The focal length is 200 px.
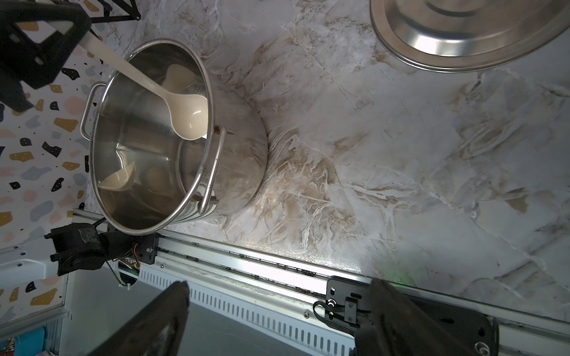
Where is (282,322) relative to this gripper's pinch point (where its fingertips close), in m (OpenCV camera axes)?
(0.003, 0.188, 0.255)

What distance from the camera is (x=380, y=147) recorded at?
313 mm

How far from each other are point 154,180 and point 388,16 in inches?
19.24

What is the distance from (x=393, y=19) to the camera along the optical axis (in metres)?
0.313

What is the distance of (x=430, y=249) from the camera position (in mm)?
277

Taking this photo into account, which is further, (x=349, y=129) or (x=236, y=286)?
(x=236, y=286)

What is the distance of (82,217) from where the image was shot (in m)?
0.633

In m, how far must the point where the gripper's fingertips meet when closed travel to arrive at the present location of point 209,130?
0.188

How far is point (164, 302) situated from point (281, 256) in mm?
304

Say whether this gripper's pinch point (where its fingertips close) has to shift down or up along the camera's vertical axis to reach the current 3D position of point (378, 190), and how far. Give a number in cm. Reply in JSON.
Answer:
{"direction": "up", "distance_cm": 3.1}

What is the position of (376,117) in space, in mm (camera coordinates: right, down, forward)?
(153, -88, 318)

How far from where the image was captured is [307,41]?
1.231 feet

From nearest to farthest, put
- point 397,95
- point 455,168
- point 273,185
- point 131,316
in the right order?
point 455,168
point 397,95
point 273,185
point 131,316

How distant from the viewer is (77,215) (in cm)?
64.7

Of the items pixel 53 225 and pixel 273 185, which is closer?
pixel 273 185

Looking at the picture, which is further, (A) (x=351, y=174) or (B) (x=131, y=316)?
(B) (x=131, y=316)

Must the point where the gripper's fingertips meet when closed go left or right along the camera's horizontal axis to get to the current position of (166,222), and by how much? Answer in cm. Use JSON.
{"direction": "left", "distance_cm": 14.4}

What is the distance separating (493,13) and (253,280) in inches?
20.46

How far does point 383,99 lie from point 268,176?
0.755ft

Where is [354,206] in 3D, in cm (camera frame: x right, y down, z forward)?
(11.9, 4.5, 32.1)

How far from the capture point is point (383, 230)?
30.2 centimetres

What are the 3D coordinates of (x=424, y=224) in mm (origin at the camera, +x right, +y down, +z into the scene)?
(204, 63, 282)

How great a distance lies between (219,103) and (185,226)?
32.0cm

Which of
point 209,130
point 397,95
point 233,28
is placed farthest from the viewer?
point 233,28

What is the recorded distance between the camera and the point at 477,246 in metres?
0.258

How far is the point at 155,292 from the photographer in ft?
1.568

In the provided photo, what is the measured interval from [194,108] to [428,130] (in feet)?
1.213
